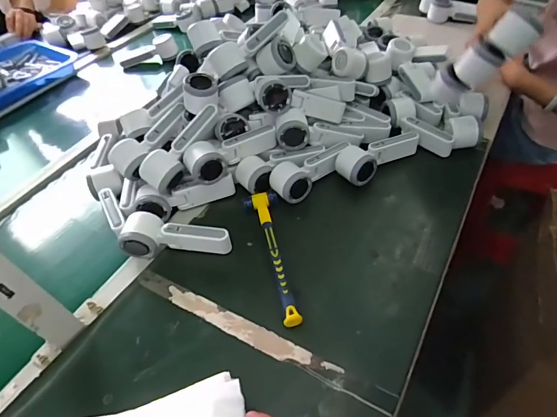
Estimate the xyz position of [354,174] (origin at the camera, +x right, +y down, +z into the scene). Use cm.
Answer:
(13.0, -5.8, 63.5)

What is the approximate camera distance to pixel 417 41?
866 mm

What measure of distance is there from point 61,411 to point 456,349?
3.531 feet

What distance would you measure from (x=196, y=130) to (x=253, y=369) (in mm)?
381

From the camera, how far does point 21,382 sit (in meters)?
0.505

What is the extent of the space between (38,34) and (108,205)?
3.364 ft

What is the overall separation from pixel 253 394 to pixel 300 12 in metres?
0.837

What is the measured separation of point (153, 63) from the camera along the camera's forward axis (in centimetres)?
111.1

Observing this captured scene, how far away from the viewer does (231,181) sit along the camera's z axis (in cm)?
66.9

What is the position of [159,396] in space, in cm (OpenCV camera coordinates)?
(-13.8, 22.0, 45.3)

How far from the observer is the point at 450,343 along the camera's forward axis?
1.156m

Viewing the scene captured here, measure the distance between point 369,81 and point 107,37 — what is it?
2.894 ft

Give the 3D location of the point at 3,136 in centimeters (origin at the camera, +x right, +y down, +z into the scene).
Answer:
(-68.6, -18.2, 99.7)

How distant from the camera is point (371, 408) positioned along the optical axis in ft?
1.388

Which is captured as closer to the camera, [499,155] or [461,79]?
[461,79]

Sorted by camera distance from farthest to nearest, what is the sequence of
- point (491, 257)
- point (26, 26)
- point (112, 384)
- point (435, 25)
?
1. point (26, 26)
2. point (491, 257)
3. point (435, 25)
4. point (112, 384)

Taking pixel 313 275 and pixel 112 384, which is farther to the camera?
pixel 313 275

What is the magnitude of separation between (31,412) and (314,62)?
68.4cm

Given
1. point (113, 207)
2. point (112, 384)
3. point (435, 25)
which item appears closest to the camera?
point (112, 384)

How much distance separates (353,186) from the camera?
2.176 feet

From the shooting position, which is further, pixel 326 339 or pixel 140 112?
pixel 140 112

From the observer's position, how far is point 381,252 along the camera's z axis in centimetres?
56.6

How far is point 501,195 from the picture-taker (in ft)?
4.859
